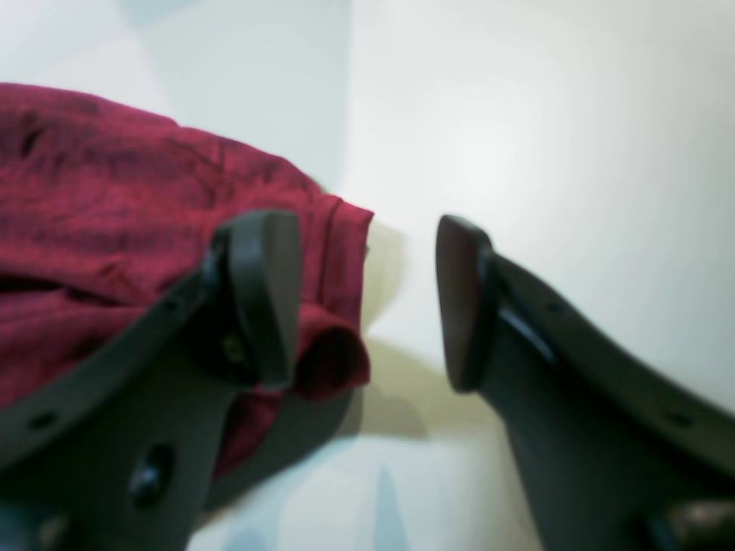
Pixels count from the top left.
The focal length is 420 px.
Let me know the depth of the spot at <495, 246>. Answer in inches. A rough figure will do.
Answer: Roughly 9 inches.
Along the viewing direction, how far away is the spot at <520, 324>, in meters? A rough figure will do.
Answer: Roughly 0.08 meters.
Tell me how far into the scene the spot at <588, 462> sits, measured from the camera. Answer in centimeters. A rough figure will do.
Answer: Roughly 6 centimeters.
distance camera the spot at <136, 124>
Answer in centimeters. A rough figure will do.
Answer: Roughly 20 centimeters.
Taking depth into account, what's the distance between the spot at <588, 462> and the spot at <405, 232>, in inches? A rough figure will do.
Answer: Roughly 6 inches.
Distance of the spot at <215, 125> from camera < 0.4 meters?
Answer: Yes.
